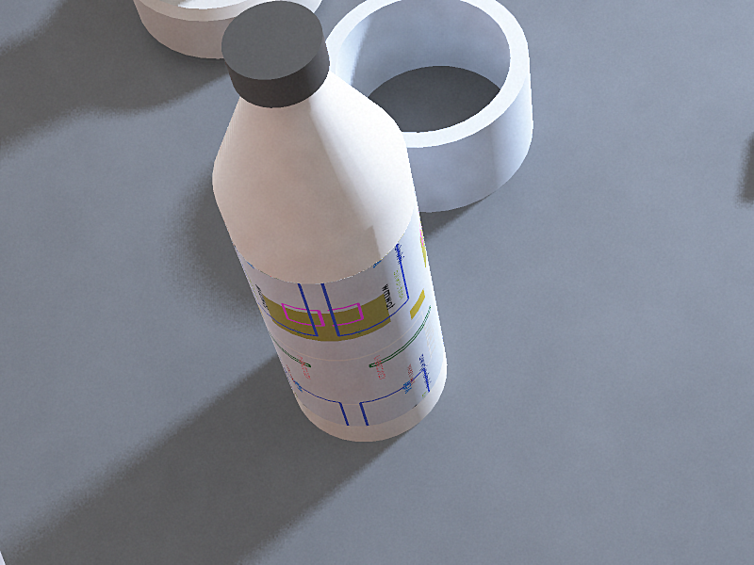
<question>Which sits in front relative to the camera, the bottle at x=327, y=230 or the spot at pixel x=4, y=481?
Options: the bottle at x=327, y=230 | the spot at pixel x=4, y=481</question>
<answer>the bottle at x=327, y=230</answer>
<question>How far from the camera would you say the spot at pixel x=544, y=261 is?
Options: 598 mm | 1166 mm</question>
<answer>598 mm</answer>
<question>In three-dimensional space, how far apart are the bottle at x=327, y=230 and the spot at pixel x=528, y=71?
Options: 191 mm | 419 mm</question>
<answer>191 mm</answer>
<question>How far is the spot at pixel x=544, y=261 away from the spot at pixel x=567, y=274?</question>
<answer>12 mm</answer>
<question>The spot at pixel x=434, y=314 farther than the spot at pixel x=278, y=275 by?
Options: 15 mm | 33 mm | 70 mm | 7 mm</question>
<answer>70 mm</answer>
